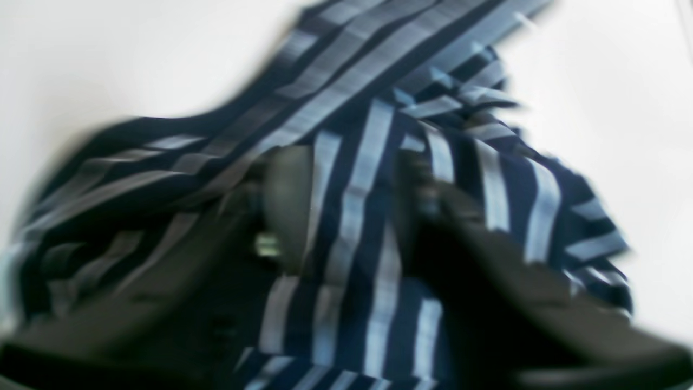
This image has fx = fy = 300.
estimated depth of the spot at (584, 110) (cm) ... 29.0
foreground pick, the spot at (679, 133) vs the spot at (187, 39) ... spot at (187, 39)
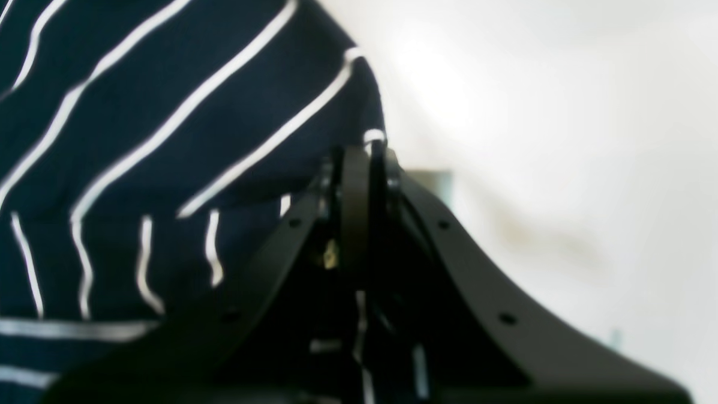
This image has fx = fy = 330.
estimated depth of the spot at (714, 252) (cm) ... 11.7
